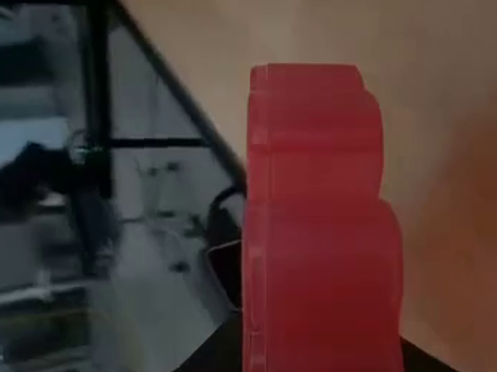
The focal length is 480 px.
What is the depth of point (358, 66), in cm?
17.9
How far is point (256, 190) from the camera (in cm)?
7.9
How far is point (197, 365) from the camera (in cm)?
8.0
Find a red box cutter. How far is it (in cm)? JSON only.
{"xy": [322, 235], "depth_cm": 7.0}
